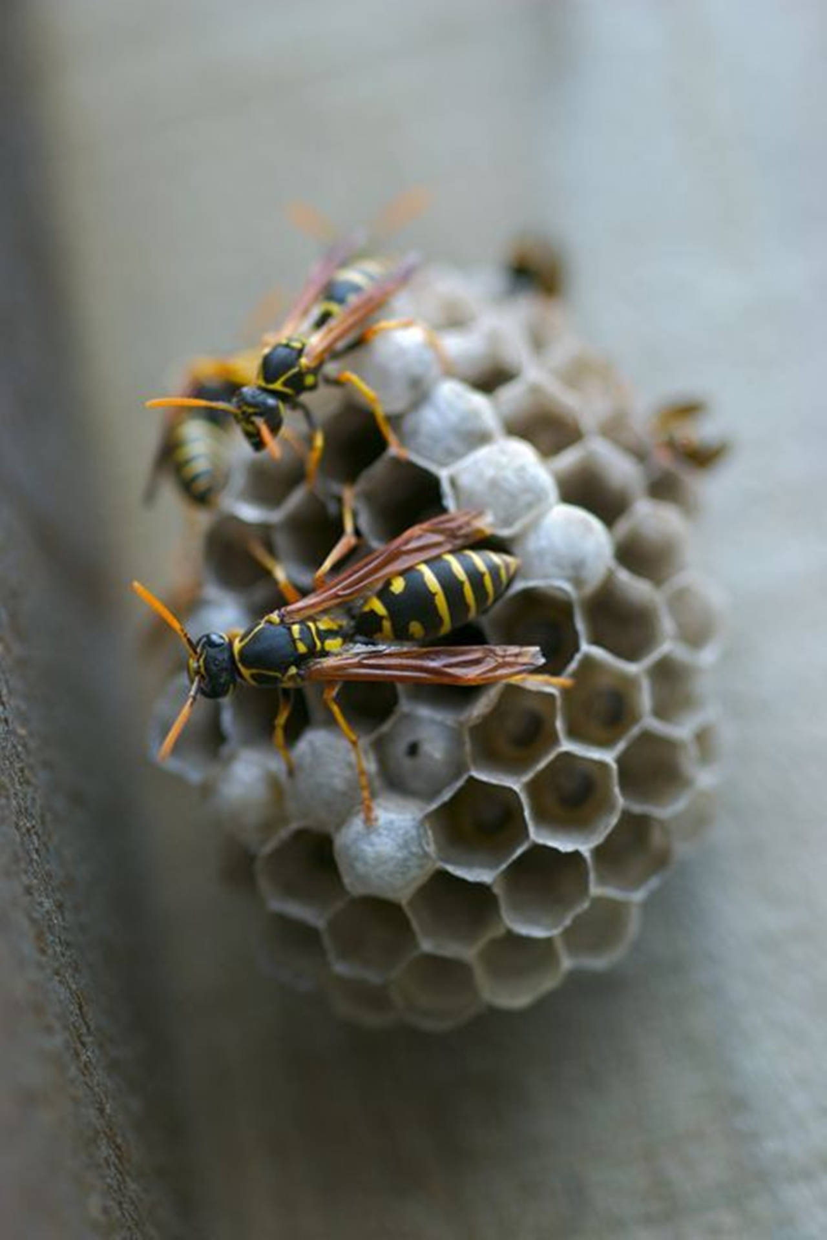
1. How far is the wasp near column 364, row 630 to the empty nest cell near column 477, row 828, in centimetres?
1.2 cm
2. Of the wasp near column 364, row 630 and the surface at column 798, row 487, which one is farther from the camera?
the surface at column 798, row 487
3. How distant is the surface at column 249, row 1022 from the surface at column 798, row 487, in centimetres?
4.5 cm
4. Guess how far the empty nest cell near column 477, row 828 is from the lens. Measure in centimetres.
9.8 cm
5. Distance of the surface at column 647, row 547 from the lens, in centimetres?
10.4 cm
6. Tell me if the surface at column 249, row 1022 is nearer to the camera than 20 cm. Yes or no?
yes
